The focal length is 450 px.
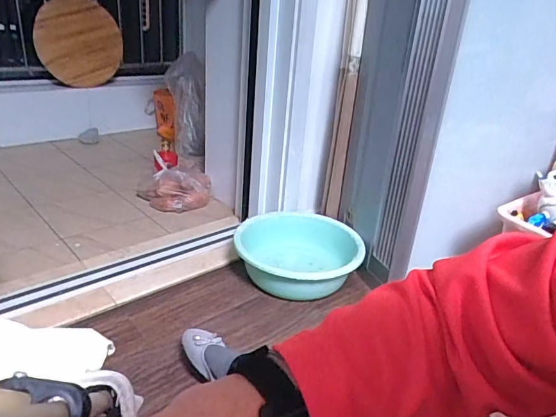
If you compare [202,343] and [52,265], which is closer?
[202,343]

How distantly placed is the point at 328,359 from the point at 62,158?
78.87 inches

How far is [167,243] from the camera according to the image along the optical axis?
133.2 centimetres

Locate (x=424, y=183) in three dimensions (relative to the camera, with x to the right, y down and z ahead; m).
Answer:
(0.367, -0.061, 1.116)

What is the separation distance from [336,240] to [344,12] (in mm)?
616

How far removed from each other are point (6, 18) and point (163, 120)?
2.825 feet

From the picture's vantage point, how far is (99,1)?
7.580 feet

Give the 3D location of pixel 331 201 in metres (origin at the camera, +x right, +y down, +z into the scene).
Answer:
(0.157, -0.021, 1.317)

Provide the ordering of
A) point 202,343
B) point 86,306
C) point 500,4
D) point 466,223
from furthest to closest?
point 466,223 → point 86,306 → point 500,4 → point 202,343

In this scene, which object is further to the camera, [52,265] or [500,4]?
[52,265]

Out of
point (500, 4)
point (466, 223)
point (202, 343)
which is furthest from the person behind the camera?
point (466, 223)

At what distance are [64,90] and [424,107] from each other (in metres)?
1.70

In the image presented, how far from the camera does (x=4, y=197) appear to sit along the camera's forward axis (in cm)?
157.9

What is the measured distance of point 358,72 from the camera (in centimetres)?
117.2

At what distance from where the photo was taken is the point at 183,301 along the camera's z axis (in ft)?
3.67

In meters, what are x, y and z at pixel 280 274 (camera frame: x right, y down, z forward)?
(0.006, 0.160, 1.072)

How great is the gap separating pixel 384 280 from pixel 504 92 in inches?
22.45

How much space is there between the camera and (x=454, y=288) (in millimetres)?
291

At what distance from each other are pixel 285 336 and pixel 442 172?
56.8 centimetres

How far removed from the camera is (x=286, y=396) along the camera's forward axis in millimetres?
262

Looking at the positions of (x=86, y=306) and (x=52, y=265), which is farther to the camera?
(x=52, y=265)

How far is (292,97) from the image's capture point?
1.18 metres

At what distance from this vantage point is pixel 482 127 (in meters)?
1.15
